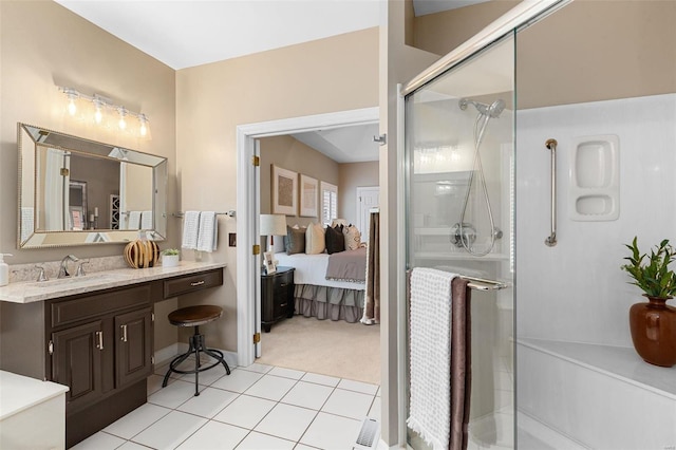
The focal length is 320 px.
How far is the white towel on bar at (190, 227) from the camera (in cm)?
289.3
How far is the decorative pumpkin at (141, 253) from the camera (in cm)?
258.2
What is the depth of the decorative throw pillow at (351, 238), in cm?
491.0
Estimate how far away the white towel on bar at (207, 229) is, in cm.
285.1
